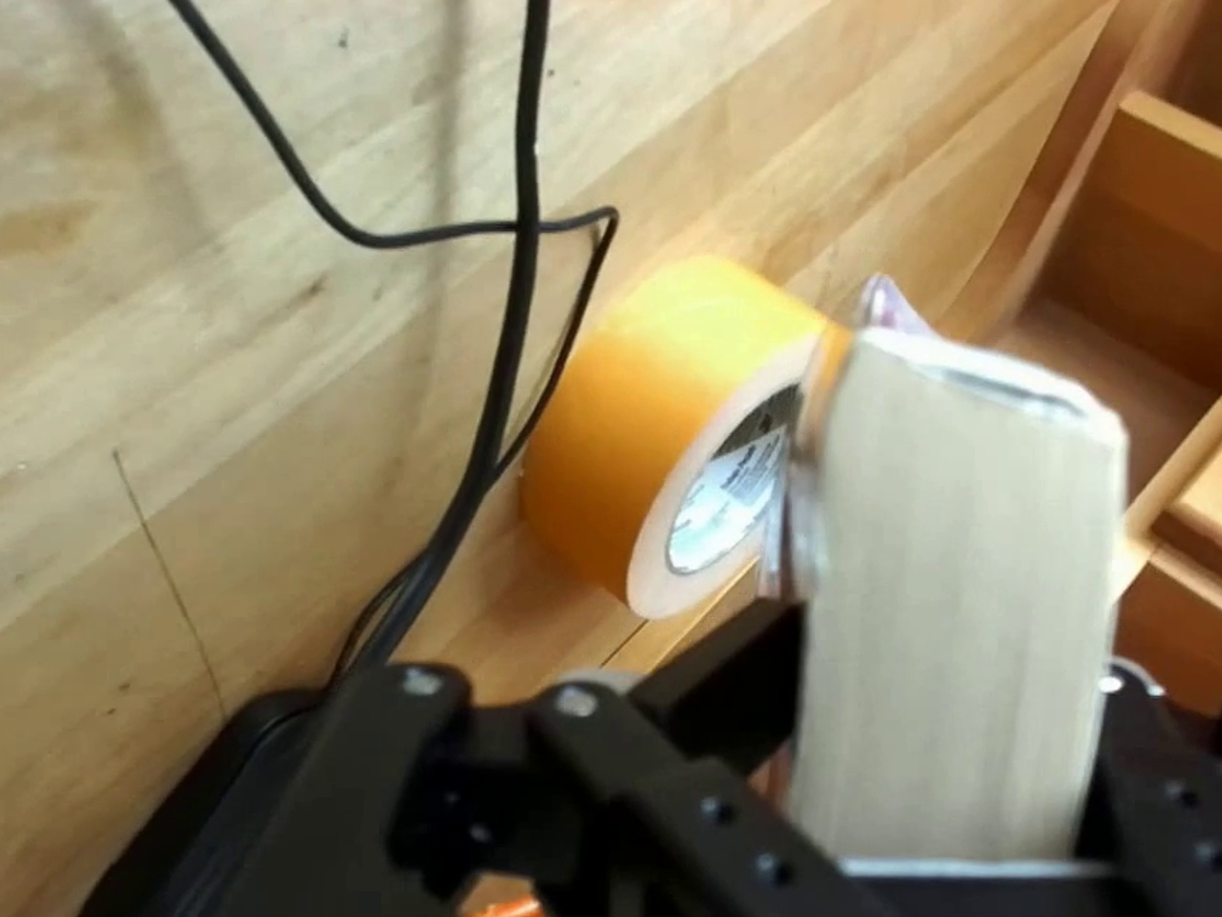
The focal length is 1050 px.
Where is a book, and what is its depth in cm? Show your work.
Position in the image: (962, 572)
Opposite edges: (807, 588), (1111, 622)
Apparent size = sqrt((1111 - 807)**2 + (622 - 588)**2) = 306 px
Physical size ~ 3.8 cm
Distance from the camera = focal length * physical size / apparent size = 1050 * 3.8 / 306 = 13.0 cm
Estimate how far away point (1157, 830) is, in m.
0.101
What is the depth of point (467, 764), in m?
0.116
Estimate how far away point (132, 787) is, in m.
0.276
